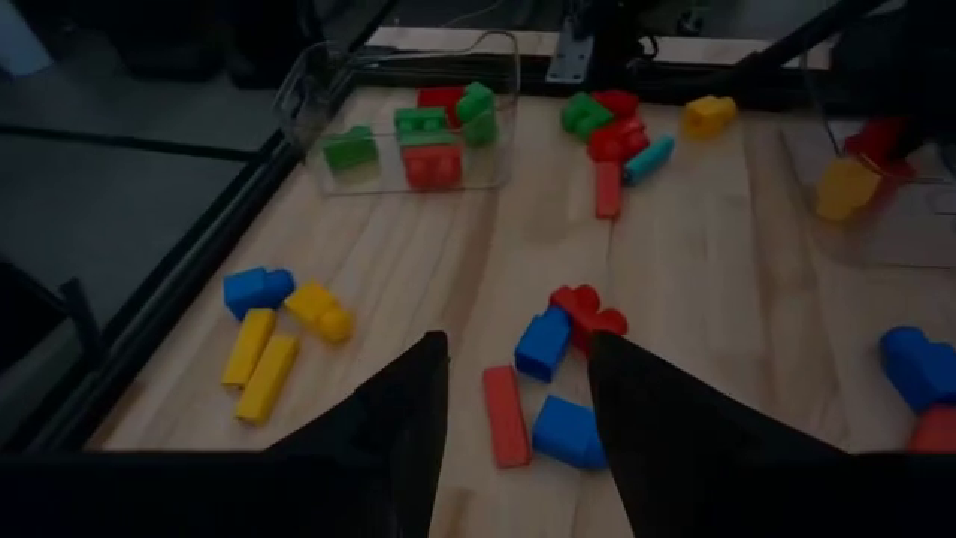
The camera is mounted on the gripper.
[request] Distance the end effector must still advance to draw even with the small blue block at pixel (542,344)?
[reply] 239mm forward.
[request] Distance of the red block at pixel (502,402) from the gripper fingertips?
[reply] My estimate: 269mm.
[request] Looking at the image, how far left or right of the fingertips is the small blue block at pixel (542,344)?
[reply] Something like 37mm to the right.
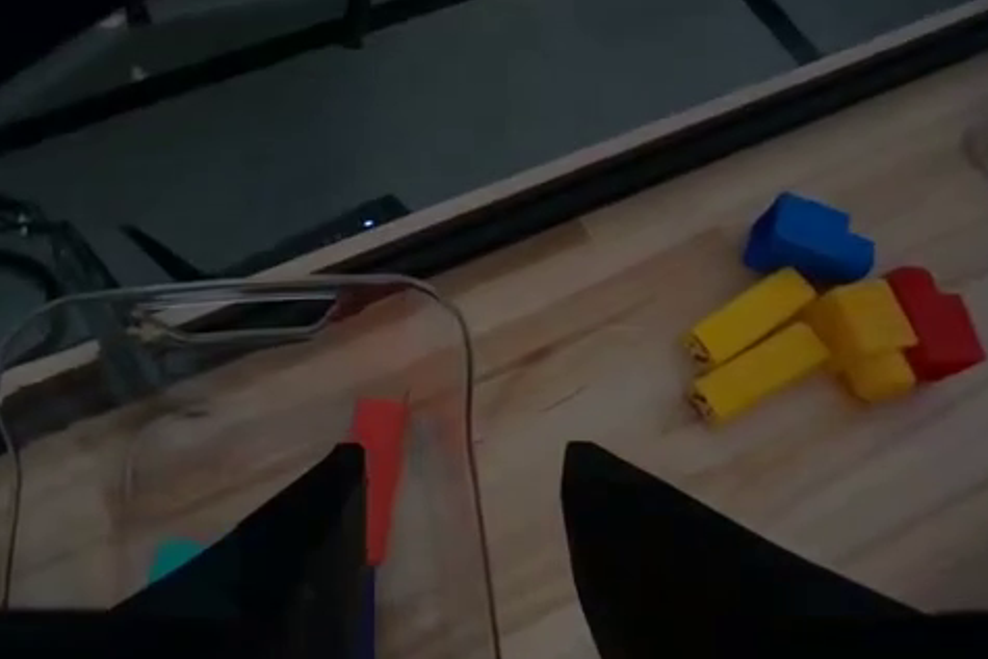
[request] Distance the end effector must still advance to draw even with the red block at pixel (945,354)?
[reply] 220mm forward.
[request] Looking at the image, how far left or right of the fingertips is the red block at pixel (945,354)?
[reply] Something like 256mm to the right.
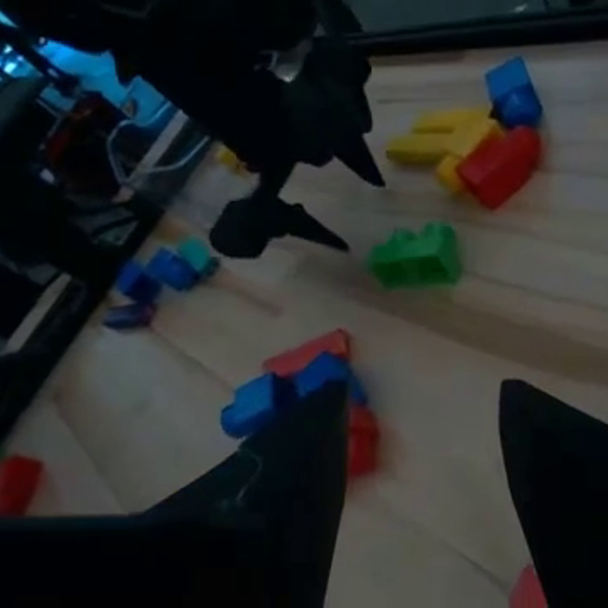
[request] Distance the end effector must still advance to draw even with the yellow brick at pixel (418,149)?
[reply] 392mm forward.
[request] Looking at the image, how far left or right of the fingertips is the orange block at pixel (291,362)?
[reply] Something like 78mm to the left.
